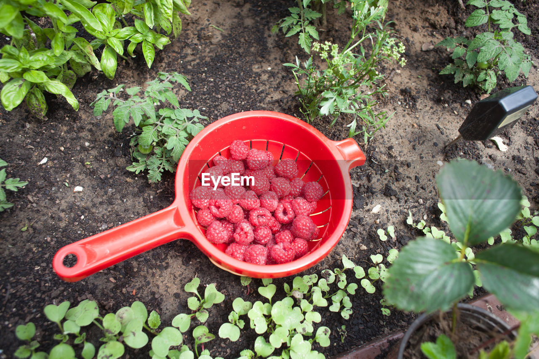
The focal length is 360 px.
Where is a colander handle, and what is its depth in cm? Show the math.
Pixel: (120, 243)
Opposite edges: (54, 270), (189, 222)
Apparent size = √((189 - 54)² + (270 - 222)²) = 143 px
Physical size ≈ 11.8 cm
Depth = focal length · physical size / apparent size = 360 · 11.8 / 143 = 29.7 cm
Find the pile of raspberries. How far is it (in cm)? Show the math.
Pixel: (258, 207)
Opposite edges: (206, 172), (311, 240)
Apparent size = √((311 - 206)² + (240 - 172)²) = 125 px
Physical size ≈ 12.9 cm
Depth = focal length · physical size / apparent size = 360 · 12.9 / 125 = 37.2 cm
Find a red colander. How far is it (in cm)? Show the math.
Pixel: (188, 178)
Opposite edges: (52, 264), (360, 150)
Apparent size = √((360 - 52)² + (264 - 150)²) = 328 px
Physical size ≈ 32.5 cm
Depth = focal length · physical size / apparent size = 360 · 32.5 / 328 = 35.7 cm
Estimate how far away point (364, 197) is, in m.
0.432
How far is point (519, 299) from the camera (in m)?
0.207
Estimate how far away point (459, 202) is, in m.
0.239
